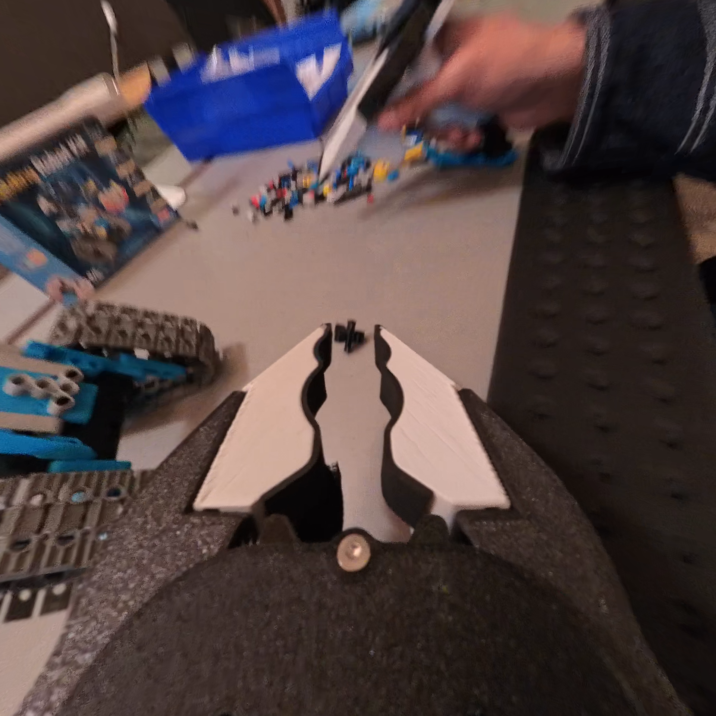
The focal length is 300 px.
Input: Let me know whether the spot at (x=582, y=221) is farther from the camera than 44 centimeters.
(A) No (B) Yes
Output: (A)
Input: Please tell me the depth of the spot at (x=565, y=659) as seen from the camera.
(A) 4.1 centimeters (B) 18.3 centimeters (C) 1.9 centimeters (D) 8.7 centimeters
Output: (A)
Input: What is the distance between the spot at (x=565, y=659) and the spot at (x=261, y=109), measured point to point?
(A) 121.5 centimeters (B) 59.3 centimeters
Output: (B)
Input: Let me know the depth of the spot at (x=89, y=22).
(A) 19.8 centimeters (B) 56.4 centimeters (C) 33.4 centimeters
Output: (C)
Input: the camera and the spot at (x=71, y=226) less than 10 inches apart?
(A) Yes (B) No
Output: (B)
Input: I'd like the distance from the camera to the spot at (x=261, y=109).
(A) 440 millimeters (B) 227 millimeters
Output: (A)
